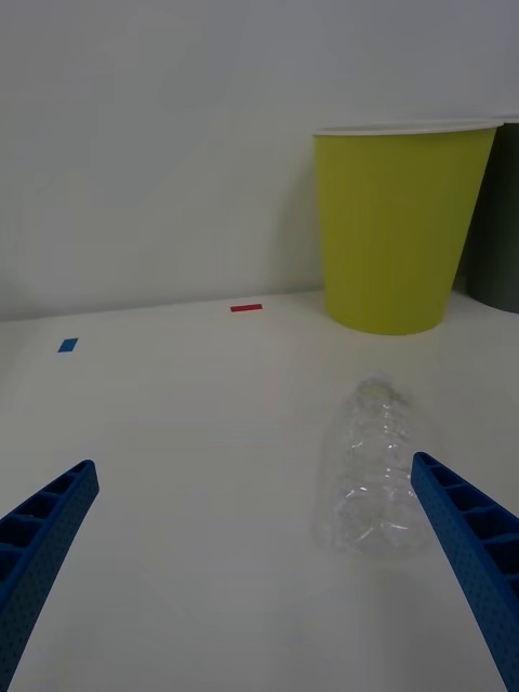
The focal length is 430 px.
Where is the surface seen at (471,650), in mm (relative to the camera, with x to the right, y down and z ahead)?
(109, 154, 215)

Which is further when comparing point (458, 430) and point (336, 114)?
point (336, 114)

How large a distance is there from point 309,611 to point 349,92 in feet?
1.888

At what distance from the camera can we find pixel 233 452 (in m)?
0.356

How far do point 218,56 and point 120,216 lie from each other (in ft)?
0.768

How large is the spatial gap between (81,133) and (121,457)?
41.3 centimetres

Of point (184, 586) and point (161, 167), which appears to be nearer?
point (184, 586)

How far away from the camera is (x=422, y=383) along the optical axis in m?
0.436

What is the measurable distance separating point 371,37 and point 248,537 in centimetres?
57.9

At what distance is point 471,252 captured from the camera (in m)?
0.600

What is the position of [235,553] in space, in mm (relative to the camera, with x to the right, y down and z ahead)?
(-15, 131, 271)

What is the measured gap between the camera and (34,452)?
1.208 feet

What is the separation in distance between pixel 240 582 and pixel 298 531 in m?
0.051

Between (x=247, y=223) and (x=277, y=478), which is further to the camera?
(x=247, y=223)

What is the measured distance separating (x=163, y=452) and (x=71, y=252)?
0.375 m

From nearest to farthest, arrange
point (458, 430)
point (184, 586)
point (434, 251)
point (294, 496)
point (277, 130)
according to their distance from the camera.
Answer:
1. point (184, 586)
2. point (294, 496)
3. point (458, 430)
4. point (434, 251)
5. point (277, 130)

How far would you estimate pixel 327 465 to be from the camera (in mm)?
335

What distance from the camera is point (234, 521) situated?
0.961ft

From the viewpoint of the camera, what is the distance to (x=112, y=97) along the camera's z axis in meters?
0.513

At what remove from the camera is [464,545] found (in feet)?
0.351

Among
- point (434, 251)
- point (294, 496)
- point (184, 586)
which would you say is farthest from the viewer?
point (434, 251)

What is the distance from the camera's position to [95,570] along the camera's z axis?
0.870 feet

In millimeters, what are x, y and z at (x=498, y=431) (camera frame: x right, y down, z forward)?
(205, 71, 358)
